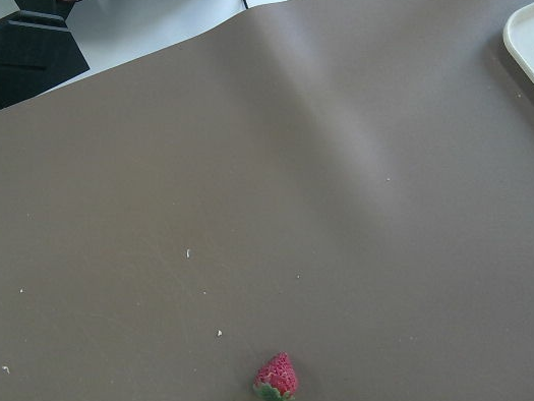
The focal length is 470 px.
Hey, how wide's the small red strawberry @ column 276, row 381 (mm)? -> Approx. 32 millimetres
